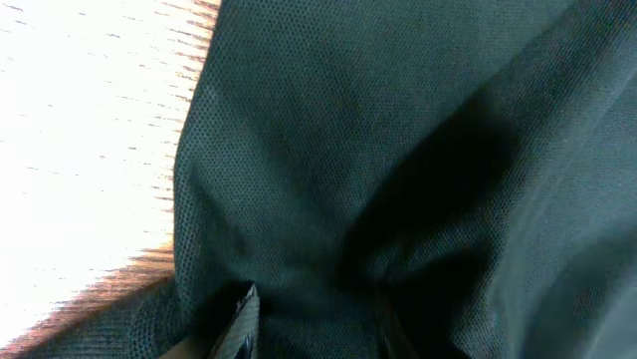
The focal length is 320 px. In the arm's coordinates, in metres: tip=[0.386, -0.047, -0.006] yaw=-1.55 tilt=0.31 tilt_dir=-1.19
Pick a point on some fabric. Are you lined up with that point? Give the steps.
Fabric: at (408, 151)
Spot straight below the gripper: (313, 290)
Error right in the picture ≈ 0.029 m
Error up in the picture ≈ 0.040 m
Picture right, in the arm's axes = (cos(yaw), sin(yaw)) = (cos(-1.55), sin(-1.55)) = (0.021, -1.000)
Picture up, in the arm's axes = (-sin(yaw), cos(yaw)) = (1.000, 0.021)
Move = error right × picture right + error up × picture up = 0.029 × (0.021, -1.000) + 0.040 × (1.000, 0.021) = (0.041, -0.028) m
Goal = tip + move = (0.386, -0.047) + (0.041, -0.028) = (0.427, -0.075) m
Distance to move = √(0.041² + (-0.028)²) = 0.050 m
Lined up (within 0.02 m)? 0.050 ≥ 0.02, so no
